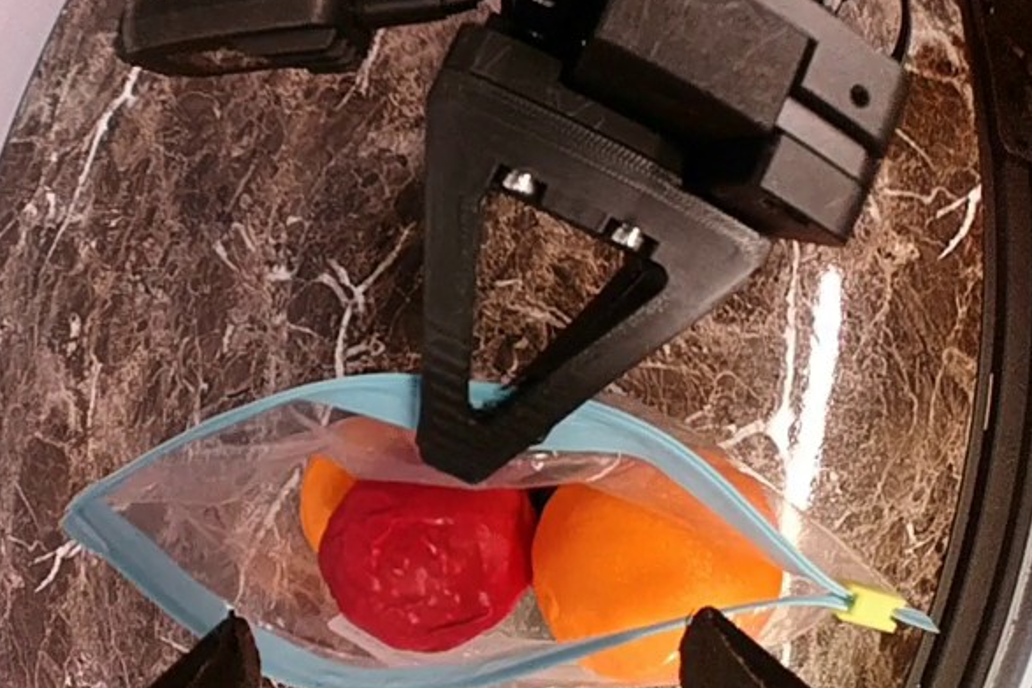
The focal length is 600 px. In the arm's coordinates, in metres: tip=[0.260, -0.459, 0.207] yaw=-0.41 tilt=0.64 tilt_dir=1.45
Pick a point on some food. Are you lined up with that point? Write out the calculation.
Food: pixel (424, 563)
Spot straight below the gripper: (523, 566)
Gap right in the picture ≈ -0.026 m
Gap up in the picture ≈ 0.002 m
Picture right, in the arm's axes = (cos(yaw), sin(yaw)) = (cos(-0.41), sin(-0.41)) = (0.917, -0.399)
Picture up, in the arm's axes = (-sin(yaw), cos(yaw)) = (0.399, 0.917)
Move = gap right * picture right + gap up * picture up = -0.026 * (0.917, -0.399) + 0.002 * (0.399, 0.917) = (-0.023, 0.012) m
New position = tip + move = (0.260, -0.459) + (-0.023, 0.012) = (0.237, -0.447) m
Length of the move = sqrt((-0.023)^2 + 0.012^2) = 0.026 m
Lined up (within 0.02 m)? 0.026 >= 0.02, so no
